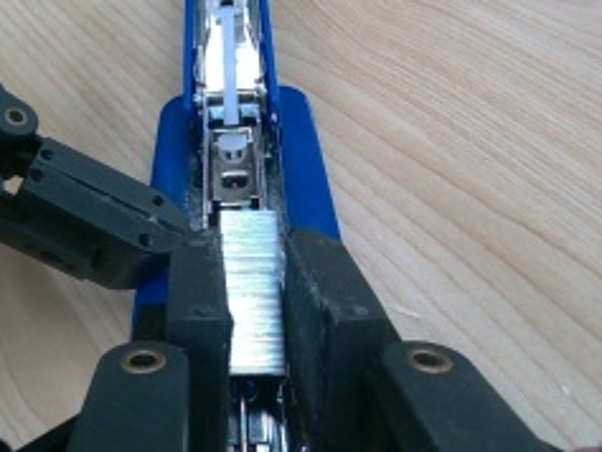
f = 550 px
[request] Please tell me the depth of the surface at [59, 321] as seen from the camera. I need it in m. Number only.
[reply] 0.143
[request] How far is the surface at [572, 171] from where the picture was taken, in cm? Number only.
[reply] 17.9
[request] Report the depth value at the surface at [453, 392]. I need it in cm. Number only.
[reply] 6.6
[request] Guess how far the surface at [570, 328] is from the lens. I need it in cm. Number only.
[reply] 15.0
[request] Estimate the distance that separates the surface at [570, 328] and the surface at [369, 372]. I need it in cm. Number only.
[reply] 9.5
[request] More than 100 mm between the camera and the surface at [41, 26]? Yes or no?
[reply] Yes.
